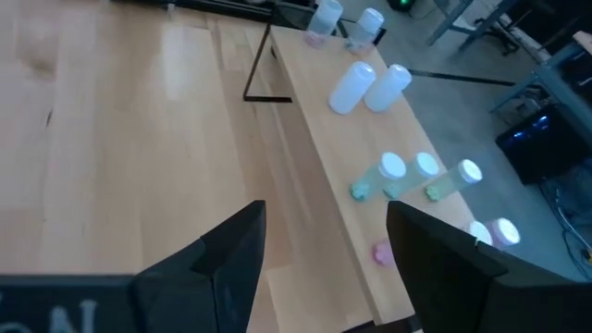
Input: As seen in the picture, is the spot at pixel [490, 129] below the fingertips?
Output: No.
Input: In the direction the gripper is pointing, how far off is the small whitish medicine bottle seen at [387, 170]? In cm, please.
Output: 16.0 centimeters.
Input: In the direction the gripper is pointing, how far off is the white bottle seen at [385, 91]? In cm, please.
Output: 30.1 centimeters.
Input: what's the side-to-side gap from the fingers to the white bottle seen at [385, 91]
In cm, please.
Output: Right 10.4 centimeters.
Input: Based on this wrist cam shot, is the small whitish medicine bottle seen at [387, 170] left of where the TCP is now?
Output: No.
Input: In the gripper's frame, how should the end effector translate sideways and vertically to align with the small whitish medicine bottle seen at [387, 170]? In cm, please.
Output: Right 7.3 centimeters / down 4.7 centimeters.
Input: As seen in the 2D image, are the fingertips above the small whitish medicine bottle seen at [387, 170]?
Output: No.
